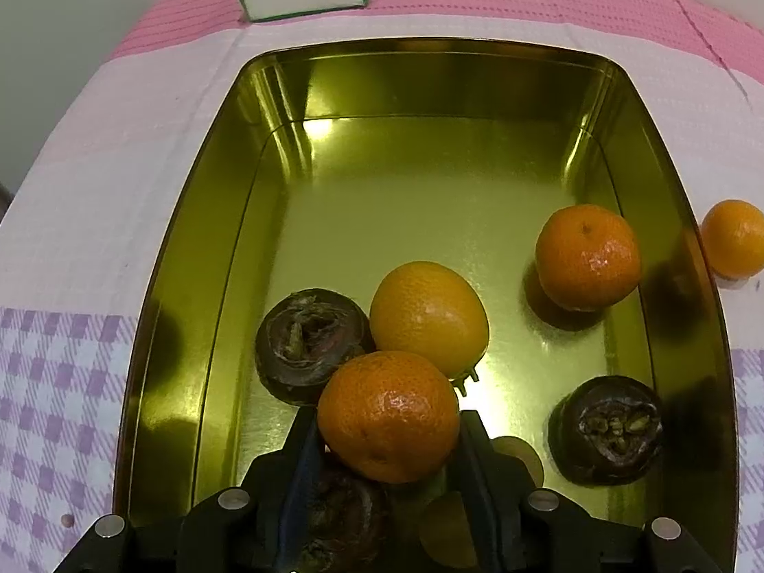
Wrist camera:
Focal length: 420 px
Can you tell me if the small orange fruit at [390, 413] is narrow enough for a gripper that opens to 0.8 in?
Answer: no
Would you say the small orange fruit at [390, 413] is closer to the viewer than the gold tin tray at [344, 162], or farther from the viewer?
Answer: closer
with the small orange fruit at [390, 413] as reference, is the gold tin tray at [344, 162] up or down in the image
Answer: up
